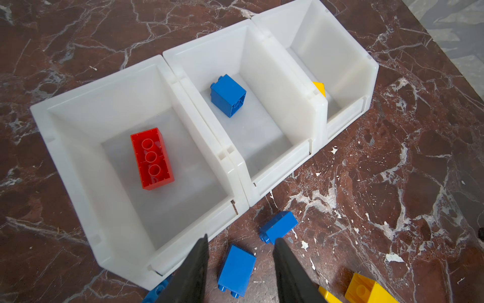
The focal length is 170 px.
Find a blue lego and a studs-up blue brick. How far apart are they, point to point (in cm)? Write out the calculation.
Blue lego: pixel (283, 222), depth ≈ 19.7 cm
Studs-up blue brick: pixel (227, 94), depth ≈ 23.3 cm
Difference in the image plane ≈ 16.4 cm
Depth difference = 23.3 - 19.7 = 3.6 cm
Straight-line distance = √(difference in the image plane² + depth difference²) = √(16.4² + 3.6²) = 16.8 cm
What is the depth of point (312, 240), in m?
0.228
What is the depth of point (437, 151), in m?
0.309
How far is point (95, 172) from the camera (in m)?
0.166
